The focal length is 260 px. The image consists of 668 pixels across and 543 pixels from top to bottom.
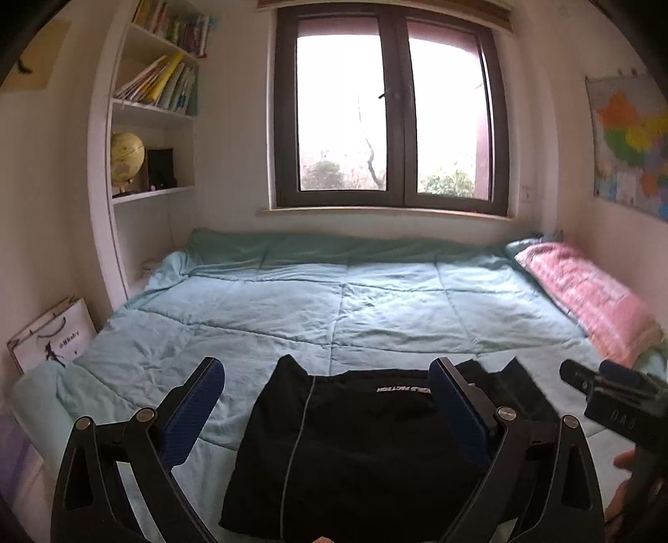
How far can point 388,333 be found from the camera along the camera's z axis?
2.089 ft

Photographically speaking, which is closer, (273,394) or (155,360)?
(273,394)

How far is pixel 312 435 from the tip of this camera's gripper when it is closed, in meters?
0.235

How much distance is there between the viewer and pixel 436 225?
1069 mm

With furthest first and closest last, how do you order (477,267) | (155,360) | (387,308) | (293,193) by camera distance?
(293,193) → (477,267) → (387,308) → (155,360)

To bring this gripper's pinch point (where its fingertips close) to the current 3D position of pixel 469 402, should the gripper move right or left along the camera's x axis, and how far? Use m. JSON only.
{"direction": "right", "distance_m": 0.049}

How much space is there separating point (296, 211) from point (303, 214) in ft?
0.114

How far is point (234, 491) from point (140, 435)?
0.251m

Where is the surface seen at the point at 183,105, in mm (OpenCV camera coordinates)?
(-660, -821, 821)

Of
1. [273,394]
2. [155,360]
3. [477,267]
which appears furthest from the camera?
[477,267]

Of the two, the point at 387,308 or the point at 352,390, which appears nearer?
the point at 352,390

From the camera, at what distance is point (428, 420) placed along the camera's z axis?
31.3 cm

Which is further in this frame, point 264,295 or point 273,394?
point 264,295

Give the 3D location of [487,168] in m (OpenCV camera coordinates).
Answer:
(0.830, -0.617, 1.061)

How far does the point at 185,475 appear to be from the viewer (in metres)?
0.269

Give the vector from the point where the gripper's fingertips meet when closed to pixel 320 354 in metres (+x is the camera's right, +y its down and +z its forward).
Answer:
(-0.019, 0.117, 0.432)

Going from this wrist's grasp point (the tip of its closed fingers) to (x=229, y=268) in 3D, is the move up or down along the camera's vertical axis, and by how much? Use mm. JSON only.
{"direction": "up", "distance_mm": 109}

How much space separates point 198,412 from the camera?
84mm

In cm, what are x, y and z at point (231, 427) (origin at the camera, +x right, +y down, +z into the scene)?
(-16.7, 23.9, 37.3)

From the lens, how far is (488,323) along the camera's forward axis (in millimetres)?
653

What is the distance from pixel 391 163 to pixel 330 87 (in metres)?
0.488

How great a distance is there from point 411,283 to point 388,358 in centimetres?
42.1

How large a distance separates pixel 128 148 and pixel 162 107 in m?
0.260

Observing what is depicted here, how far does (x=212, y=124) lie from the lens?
944mm

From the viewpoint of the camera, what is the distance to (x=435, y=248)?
106.0 cm

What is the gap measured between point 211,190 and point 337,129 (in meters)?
0.664

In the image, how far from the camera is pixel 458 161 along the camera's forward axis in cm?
106.8
